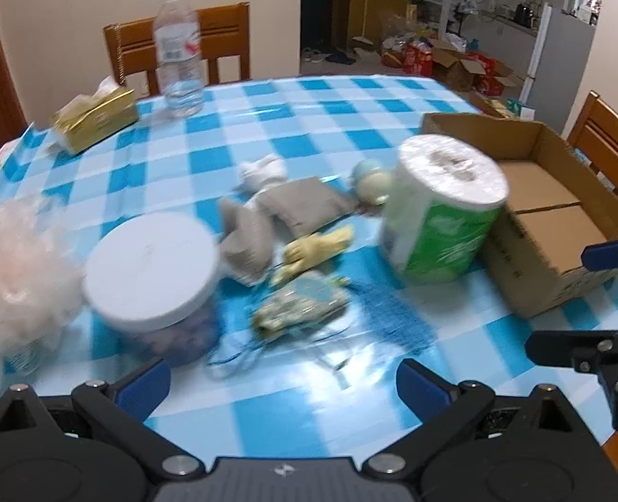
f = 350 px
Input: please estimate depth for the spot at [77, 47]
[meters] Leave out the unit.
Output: 1.365
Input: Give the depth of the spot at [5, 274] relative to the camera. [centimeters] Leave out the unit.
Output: 17.3
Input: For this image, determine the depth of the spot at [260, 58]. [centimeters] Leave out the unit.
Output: 186.3
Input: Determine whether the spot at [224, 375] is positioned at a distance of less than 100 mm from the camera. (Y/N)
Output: N
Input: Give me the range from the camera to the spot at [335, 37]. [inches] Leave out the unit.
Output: 132.9
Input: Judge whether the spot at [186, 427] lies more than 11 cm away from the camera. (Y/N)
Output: Y
